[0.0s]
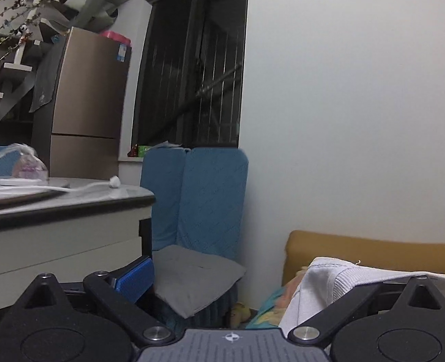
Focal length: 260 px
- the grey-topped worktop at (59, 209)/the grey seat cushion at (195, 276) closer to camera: The grey-topped worktop
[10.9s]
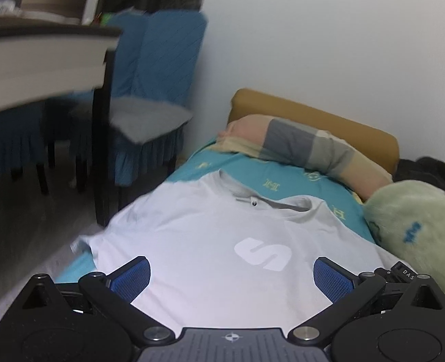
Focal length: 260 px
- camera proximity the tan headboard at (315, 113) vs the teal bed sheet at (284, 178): The teal bed sheet
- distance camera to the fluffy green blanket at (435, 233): 0.37 meters
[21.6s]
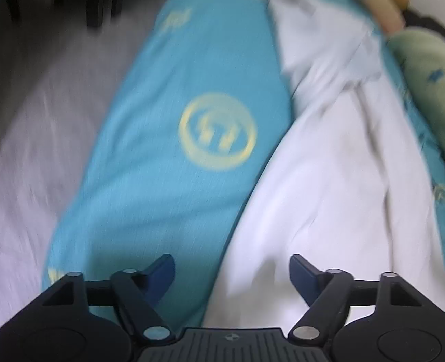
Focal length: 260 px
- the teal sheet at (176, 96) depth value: 0.24 meters
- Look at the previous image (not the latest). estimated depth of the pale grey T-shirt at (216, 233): 0.44 meters
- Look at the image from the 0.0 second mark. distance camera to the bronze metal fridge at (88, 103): 1.47 meters
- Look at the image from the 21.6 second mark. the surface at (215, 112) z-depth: 0.25 meters
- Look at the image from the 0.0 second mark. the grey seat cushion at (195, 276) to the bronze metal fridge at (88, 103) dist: 1.31 meters
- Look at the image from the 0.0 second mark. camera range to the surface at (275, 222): 1.19 meters
